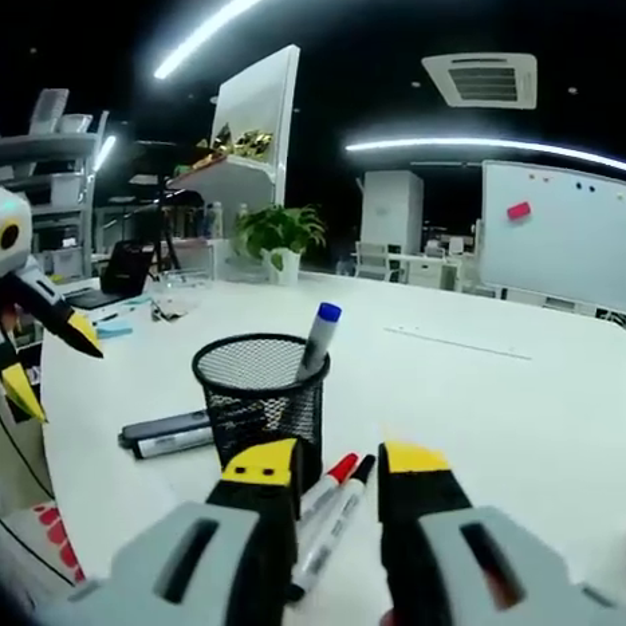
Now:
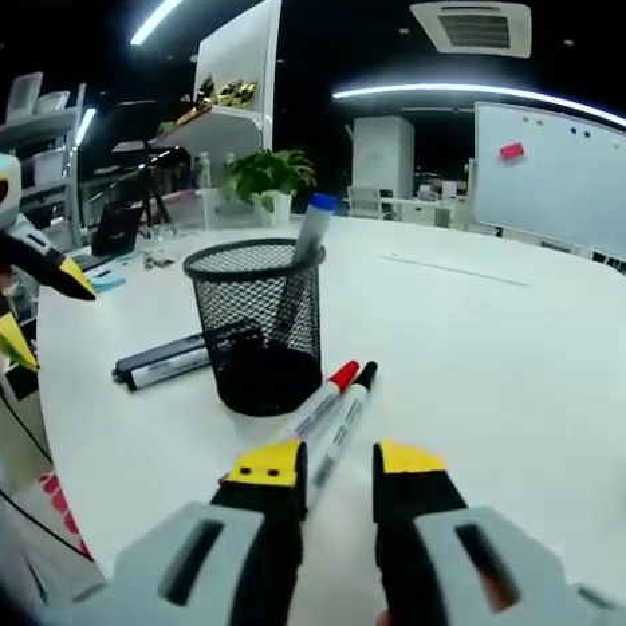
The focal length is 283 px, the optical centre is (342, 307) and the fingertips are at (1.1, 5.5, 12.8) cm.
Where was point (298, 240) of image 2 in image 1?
[305, 346]
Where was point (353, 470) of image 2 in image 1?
[348, 557]
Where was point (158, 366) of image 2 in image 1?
[165, 440]
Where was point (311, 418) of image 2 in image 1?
[311, 510]
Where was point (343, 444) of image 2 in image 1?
[340, 535]
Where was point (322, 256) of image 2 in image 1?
[327, 370]
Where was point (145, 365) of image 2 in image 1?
[152, 437]
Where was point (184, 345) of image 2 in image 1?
[189, 420]
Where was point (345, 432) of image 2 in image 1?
[341, 525]
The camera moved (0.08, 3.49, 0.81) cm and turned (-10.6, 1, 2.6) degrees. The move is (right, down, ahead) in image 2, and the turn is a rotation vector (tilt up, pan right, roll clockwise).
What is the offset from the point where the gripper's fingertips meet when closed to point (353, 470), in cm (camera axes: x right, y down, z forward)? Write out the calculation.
Match in image 1: (348, 557)
Lens distortion: too large to triangulate
Depth by eye ≈ 13.3 cm
Right of the camera ≈ 0.6 cm
Down from the camera ≈ 8.7 cm
From the fingertips = (right, down, depth) − fingertips = (0.6, 8.7, 13.3) − (1.1, 5.5, 12.8) = (-0.5, 3.2, 0.5) cm
Between the fingers? no
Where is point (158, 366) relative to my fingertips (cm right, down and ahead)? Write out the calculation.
Match in image 1: (165, 440)
Lens distortion: too large to triangulate
Depth by eye ≈ 18.9 cm
Right of the camera ≈ -14.7 cm
Down from the camera ≈ 4.7 cm
From the fingertips = (right, down, depth) − fingertips = (-14.7, 4.7, 18.9) − (1.1, 5.5, 12.8) = (-15.8, -0.8, 6.1) cm
Between the fingers? no
